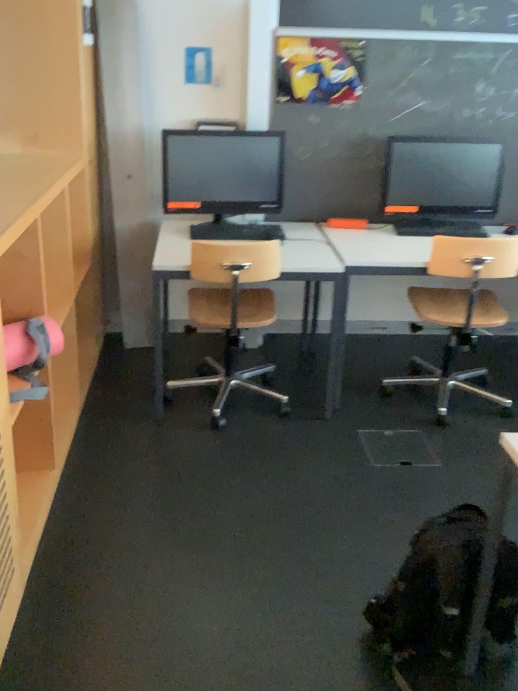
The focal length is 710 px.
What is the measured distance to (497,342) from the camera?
4.00 meters

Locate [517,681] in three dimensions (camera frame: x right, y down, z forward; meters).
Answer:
(0.69, 0.90, 1.98)

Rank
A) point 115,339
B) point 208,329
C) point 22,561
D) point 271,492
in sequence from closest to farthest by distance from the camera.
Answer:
point 22,561
point 271,492
point 208,329
point 115,339

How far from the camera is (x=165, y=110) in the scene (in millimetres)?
3666

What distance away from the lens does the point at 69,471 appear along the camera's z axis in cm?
278

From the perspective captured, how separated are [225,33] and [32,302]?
72.1 inches

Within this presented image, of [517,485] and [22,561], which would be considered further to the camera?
[22,561]

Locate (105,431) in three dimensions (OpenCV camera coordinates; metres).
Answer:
(-0.66, 0.37, 3.07)

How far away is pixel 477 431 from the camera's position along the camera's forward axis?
10.6 feet

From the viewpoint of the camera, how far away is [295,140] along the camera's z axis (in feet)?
11.6

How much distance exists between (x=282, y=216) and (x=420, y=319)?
90 cm

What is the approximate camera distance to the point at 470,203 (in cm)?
352

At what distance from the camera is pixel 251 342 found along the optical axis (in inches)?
157

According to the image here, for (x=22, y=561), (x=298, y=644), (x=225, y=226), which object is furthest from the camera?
(x=225, y=226)

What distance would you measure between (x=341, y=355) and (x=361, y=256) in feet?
2.66

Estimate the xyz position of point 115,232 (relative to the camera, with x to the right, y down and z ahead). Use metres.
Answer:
(-0.79, -0.62, 3.85)

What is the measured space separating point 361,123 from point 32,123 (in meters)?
1.60

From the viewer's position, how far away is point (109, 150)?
3.69m

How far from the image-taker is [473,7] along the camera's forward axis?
3468 mm

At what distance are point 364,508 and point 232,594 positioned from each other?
672mm

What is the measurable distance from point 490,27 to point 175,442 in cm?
254

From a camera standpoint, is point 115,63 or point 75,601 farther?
point 115,63

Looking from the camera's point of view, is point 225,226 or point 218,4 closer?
point 225,226
